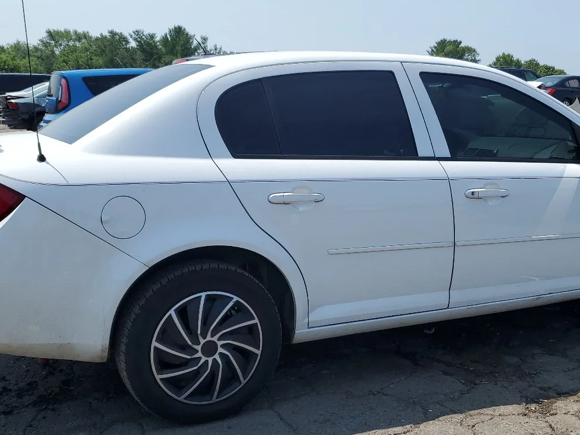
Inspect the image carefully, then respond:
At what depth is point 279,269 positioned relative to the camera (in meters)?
3.56

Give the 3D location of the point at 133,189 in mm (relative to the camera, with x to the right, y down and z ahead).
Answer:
(-664, -115, 3282)

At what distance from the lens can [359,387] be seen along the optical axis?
395 cm

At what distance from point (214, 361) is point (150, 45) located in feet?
208

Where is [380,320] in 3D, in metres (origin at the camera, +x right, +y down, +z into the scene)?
(0.46, 0.52, 3.85)

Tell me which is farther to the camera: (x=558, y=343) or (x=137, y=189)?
(x=558, y=343)

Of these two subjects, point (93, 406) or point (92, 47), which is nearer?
point (93, 406)

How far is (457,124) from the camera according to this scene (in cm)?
414

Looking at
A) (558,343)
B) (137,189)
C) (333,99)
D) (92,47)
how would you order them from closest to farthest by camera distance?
(137,189) < (333,99) < (558,343) < (92,47)

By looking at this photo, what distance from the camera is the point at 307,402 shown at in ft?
12.4

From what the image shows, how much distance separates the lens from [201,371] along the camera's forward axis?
3.45m

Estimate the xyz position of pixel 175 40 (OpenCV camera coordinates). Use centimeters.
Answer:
(-955, -1475, 6528)

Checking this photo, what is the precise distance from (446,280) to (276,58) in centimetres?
143

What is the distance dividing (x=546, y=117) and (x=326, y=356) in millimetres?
1884

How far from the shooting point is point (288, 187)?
355 centimetres

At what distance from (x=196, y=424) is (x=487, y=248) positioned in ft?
5.79

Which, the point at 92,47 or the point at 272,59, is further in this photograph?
the point at 92,47

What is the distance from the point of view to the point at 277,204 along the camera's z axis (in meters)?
3.52

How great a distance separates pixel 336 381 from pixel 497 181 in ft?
4.49

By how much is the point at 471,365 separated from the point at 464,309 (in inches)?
14.7

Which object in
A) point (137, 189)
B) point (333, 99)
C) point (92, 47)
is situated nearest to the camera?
point (137, 189)

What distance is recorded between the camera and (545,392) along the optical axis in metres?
3.88

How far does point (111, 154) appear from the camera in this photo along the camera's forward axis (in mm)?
3374
